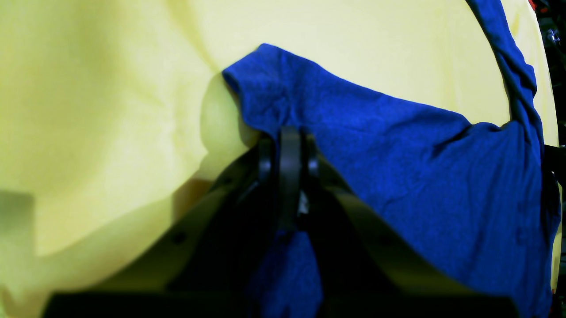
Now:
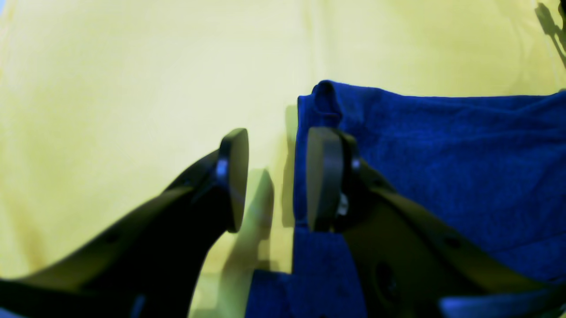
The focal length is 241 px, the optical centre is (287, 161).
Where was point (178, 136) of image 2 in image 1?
out of view
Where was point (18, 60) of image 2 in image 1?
out of view
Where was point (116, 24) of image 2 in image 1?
out of view
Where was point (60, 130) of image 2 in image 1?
out of view
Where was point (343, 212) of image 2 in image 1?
on the gripper
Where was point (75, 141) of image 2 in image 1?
out of view
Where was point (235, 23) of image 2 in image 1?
out of view
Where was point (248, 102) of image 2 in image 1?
out of view
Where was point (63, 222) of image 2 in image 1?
out of view
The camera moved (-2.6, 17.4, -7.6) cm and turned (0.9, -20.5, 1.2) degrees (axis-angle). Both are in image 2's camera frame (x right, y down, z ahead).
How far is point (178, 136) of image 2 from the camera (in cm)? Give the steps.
Match in image 1: out of view, so can't triangulate
Depth ≈ 15.8 cm
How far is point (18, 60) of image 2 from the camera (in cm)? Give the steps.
Match in image 1: out of view, so can't triangulate
Depth ≈ 14.4 cm
